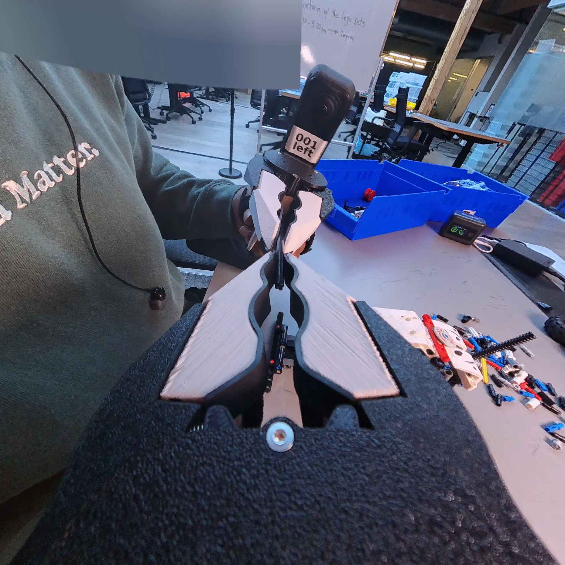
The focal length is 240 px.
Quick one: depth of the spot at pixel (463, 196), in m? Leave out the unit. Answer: 0.624
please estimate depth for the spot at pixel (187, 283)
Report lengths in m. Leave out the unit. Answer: 0.641
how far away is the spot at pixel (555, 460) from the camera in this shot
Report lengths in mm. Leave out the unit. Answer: 245
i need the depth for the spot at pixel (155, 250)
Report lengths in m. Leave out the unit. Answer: 0.252
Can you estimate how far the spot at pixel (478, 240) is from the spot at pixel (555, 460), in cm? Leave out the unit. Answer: 52.8
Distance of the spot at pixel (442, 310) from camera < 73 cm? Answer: Yes.
